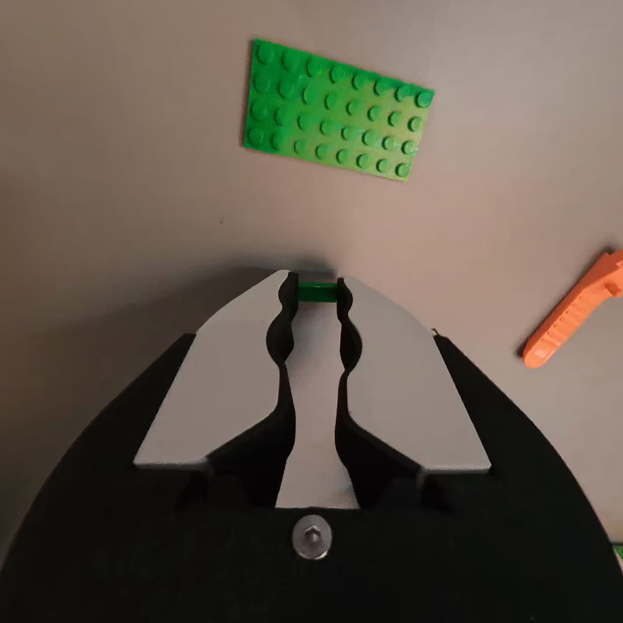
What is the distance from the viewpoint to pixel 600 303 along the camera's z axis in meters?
0.179

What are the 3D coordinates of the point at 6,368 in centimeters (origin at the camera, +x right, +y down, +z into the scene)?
(-12.9, 2.4, 14.7)

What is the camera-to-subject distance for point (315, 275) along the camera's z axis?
148mm

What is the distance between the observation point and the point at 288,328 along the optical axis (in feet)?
0.336

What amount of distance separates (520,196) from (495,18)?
6.6 cm

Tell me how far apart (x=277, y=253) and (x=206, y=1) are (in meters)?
0.083

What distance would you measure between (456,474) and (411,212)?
10.8cm

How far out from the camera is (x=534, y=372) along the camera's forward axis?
19.5 cm

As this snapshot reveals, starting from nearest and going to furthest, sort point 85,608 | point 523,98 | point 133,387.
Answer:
point 85,608, point 133,387, point 523,98

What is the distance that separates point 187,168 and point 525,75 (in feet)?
0.428

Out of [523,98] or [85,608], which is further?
[523,98]

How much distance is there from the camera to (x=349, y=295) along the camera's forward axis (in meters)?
0.111

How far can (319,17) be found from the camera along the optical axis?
0.107 metres

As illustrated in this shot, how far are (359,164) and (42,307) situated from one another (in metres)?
0.137

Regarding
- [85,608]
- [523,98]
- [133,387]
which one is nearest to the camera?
[85,608]

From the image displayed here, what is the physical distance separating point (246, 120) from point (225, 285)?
0.209 feet

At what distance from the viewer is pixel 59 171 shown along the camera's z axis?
11.6cm

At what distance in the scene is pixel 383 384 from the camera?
0.261ft

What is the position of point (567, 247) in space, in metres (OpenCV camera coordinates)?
(0.123, -0.031, 0.160)

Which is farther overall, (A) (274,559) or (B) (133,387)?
(B) (133,387)

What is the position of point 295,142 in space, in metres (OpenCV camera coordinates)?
(-0.006, -0.061, 0.120)

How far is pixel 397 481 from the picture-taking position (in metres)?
0.060

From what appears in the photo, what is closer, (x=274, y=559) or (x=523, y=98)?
(x=274, y=559)
